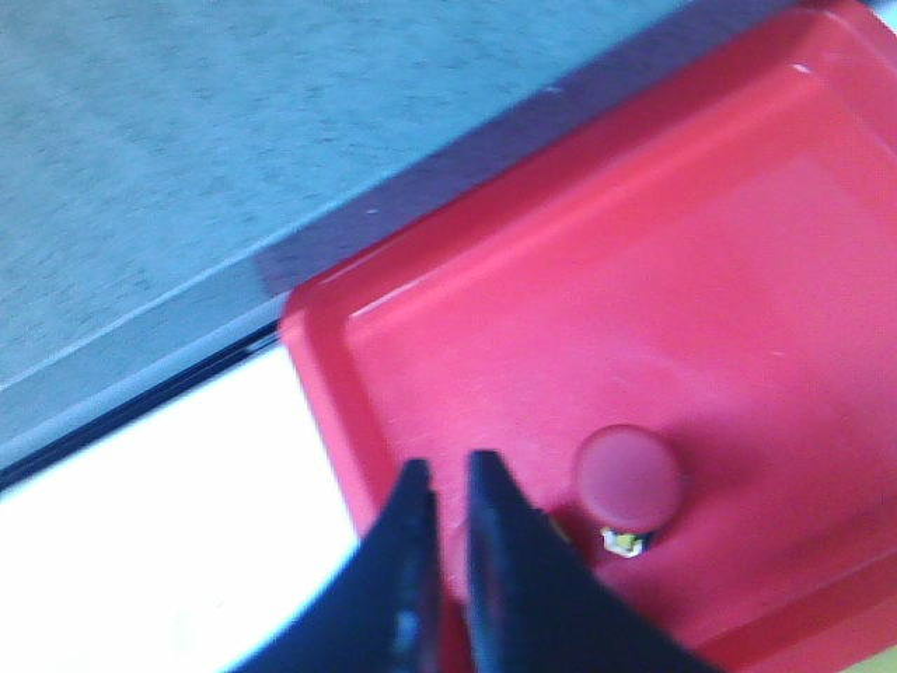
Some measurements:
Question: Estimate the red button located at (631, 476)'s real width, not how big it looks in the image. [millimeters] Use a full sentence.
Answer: The red button located at (631, 476) is approximately 36 mm in width.

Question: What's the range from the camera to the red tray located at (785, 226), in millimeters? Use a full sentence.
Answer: The red tray located at (785, 226) has a depth from the camera of 331 mm.

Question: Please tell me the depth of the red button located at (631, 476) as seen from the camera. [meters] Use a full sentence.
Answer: In this image, the depth of the red button located at (631, 476) is roughly 0.241 m.

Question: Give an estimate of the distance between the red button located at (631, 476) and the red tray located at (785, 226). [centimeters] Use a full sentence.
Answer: A string stretched from the red button located at (631, 476) to the red tray located at (785, 226) would measure 16.5 cm.

